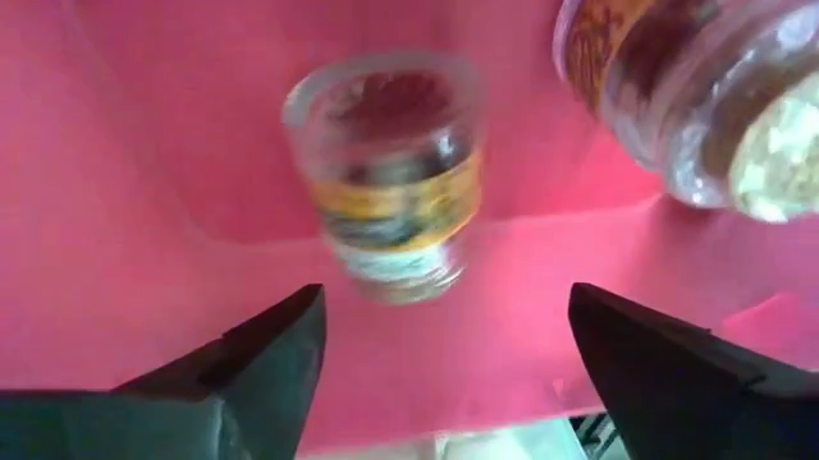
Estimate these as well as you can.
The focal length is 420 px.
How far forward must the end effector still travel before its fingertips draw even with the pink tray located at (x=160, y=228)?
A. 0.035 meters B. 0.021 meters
B

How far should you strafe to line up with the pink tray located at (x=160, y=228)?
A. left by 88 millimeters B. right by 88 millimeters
A

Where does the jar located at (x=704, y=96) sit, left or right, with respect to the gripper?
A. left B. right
B

